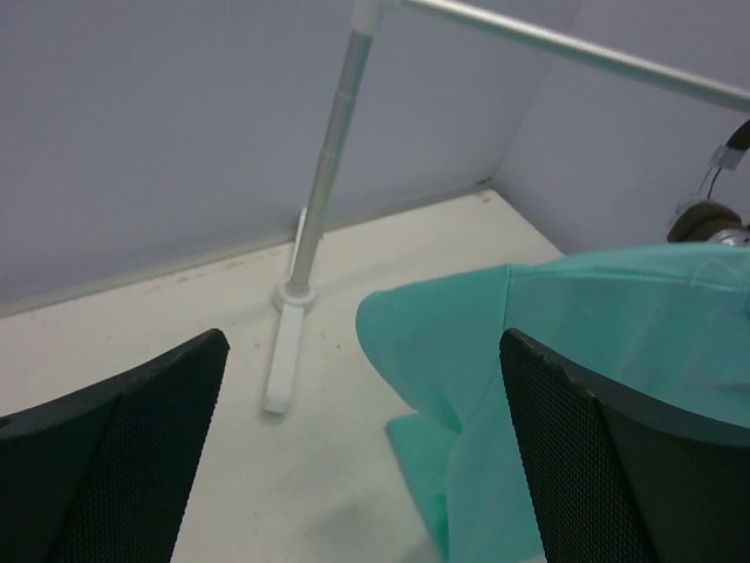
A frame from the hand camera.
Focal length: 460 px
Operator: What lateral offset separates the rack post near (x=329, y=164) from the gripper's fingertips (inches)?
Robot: 1.8 inches left to line up with the rack post near (x=329, y=164).
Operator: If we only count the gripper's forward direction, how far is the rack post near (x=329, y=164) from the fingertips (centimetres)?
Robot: About 34.7 centimetres.
